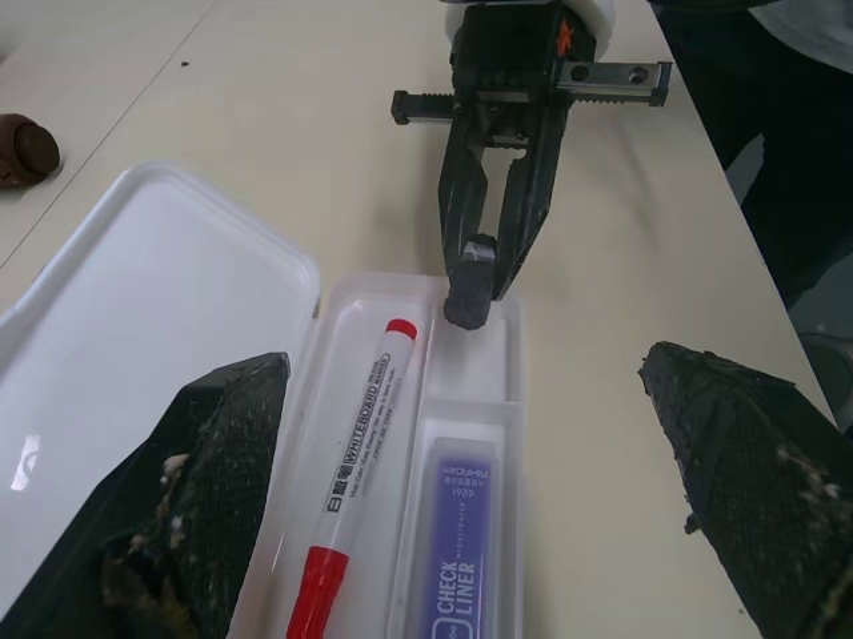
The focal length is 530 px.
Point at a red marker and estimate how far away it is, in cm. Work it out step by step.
Pixel: (344, 502)
Edge pixels: (333, 475), (368, 486)
Size in pixels = sqrt((368 - 333)**2 + (486 - 475)**2) = 37 px
Real size ~ 1.3 cm
Depth = focal length * real size / size in pixels = 530 * 1.3 / 37 = 18.6 cm
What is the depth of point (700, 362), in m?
0.085
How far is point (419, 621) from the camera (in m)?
0.158
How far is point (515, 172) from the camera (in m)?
0.191
